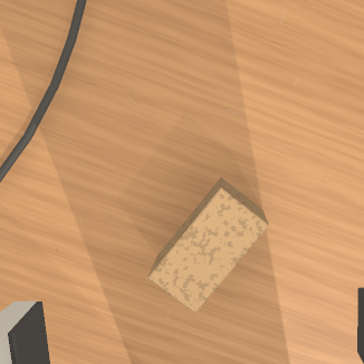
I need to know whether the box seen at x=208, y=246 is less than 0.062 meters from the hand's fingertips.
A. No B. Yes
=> A
